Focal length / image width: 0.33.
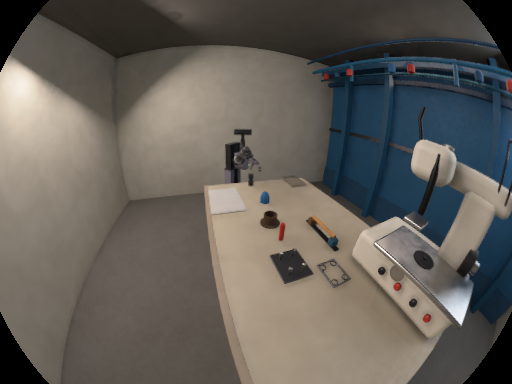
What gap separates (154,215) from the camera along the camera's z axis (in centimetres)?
256.7

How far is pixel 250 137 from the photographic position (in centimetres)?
328.8

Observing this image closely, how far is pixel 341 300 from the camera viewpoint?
2.110 ft

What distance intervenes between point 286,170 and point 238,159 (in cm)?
225.7

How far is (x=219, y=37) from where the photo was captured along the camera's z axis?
1.973m

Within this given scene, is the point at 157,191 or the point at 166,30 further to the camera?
the point at 157,191

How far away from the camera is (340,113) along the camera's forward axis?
3.149 meters

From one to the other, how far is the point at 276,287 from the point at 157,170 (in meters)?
3.152

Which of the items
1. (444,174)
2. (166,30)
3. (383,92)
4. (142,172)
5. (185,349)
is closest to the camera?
(444,174)

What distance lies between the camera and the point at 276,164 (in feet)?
12.181

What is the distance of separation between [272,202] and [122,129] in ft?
10.193

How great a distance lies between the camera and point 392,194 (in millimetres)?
2237

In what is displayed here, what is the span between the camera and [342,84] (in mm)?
2771

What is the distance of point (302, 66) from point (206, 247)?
389.7cm

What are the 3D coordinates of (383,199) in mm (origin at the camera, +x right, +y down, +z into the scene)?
(2248, 132, 2416)

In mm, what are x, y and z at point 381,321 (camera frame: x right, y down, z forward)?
(595, 614, 480)

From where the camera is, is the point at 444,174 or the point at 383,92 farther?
the point at 383,92

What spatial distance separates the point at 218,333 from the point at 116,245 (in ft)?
6.188

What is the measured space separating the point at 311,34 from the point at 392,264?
9.865 feet

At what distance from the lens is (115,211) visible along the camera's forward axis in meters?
2.311

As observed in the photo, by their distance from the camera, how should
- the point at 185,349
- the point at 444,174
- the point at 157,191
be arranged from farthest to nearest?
the point at 157,191, the point at 185,349, the point at 444,174

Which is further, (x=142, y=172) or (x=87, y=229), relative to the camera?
(x=142, y=172)

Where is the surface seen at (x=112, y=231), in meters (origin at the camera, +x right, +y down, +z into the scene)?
(-2.331, 0.642, 2.021)
